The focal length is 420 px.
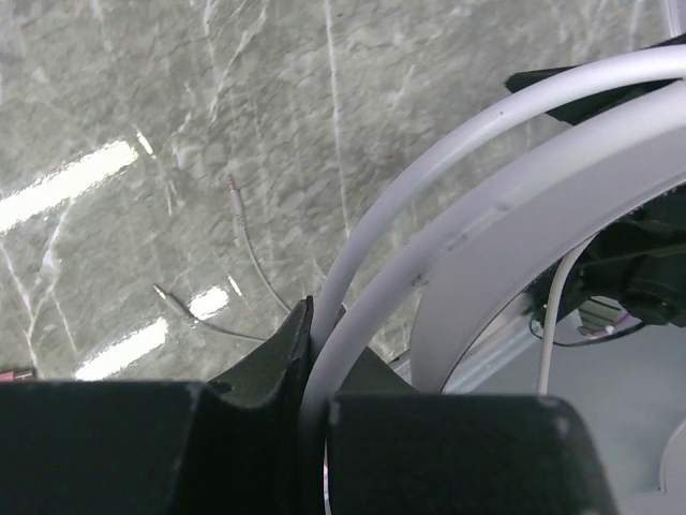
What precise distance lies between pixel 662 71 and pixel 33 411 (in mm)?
125

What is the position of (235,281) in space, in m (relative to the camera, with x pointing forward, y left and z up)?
(0.391, 0.099, -0.020)

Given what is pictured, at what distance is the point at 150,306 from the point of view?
1.213 feet

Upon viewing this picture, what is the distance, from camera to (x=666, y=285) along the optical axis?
1.338 ft

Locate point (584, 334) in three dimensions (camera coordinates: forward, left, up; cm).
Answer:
(56.6, -33.1, -10.1)

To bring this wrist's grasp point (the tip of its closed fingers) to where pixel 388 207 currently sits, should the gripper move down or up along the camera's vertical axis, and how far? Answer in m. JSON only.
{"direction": "up", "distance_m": 0.031}

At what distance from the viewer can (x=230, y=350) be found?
0.403 m

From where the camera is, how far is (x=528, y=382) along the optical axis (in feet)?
1.802

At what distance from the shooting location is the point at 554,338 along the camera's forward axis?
21.58 inches

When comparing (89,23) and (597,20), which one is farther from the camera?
(597,20)

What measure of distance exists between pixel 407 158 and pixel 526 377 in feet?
1.092

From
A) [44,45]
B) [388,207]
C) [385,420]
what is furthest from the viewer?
[44,45]

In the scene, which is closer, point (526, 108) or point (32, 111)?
point (526, 108)

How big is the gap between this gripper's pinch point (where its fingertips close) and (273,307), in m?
0.268

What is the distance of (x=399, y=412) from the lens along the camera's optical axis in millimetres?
34

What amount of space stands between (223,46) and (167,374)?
0.294 meters

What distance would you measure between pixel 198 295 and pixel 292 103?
0.635ft

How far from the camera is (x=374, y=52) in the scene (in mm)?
394

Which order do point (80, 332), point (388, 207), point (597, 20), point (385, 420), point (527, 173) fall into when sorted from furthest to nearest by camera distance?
point (597, 20), point (80, 332), point (388, 207), point (527, 173), point (385, 420)

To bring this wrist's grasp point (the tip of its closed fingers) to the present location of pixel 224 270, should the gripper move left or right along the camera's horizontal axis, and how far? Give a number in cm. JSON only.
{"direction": "left", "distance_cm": 10.2}

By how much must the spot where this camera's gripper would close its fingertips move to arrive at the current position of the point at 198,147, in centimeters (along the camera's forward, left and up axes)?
(20.9, 11.6, 11.4)

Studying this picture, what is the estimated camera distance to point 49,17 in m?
0.306

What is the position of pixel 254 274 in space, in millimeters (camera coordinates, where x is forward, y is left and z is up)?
(396, 82, -13)

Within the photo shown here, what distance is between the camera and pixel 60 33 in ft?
1.018

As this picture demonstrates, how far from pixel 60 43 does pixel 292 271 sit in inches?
10.13

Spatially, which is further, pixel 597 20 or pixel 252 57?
pixel 597 20

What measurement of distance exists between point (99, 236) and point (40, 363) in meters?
0.118
